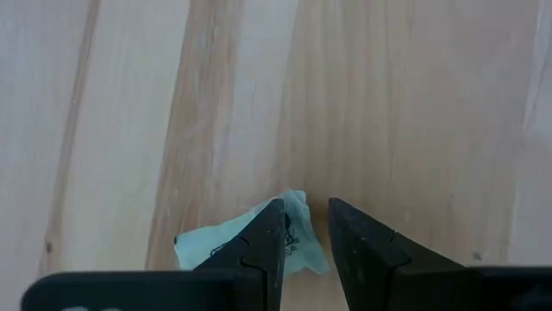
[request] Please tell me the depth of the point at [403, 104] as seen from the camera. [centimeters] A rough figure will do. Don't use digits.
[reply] Eleven centimetres.
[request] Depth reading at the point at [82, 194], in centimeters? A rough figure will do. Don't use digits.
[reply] Twelve centimetres.
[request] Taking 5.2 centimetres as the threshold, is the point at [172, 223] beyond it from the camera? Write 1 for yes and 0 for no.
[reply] 1
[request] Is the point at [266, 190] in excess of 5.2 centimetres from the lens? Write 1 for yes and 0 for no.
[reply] 1
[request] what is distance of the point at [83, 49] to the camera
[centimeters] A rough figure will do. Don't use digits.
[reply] Twelve centimetres.
